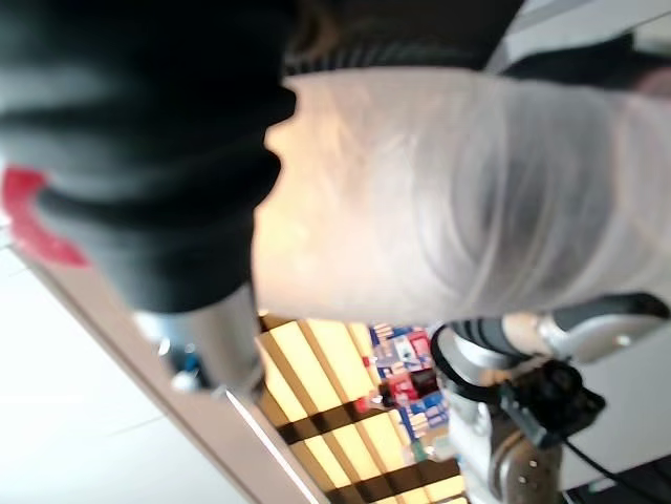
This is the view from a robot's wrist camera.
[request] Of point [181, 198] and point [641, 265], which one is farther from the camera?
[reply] point [641, 265]
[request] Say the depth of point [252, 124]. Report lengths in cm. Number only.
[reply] 6.1
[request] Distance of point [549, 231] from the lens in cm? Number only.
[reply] 8.9
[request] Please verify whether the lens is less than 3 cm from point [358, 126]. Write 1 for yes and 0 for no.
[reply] 0
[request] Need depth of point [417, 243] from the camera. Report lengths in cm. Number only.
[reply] 8.9
